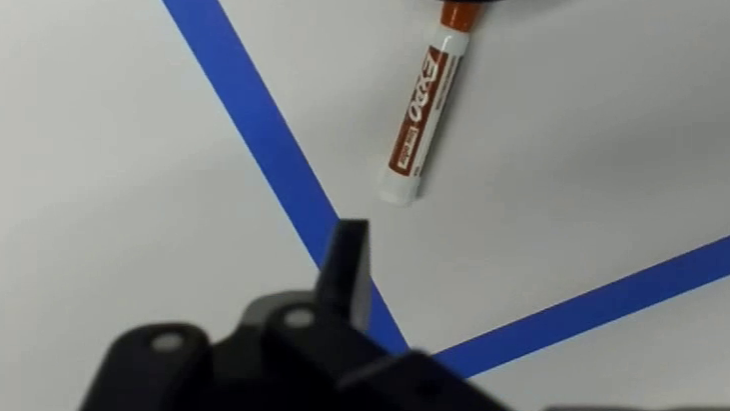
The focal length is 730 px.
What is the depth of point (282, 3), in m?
0.342
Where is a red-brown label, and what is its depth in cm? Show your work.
Location: (435, 58)
Opposite edges: (398, 172), (439, 51)
Size in pixels = sqrt((439 - 398)^2 + (172 - 51)^2) = 128 px
Actual size: about 6.5 cm
Distance from the camera = focal length * actual size / size in pixels = 730 * 6.5 / 128 = 37.1 cm
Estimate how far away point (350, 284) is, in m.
0.128
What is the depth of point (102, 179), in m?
0.374
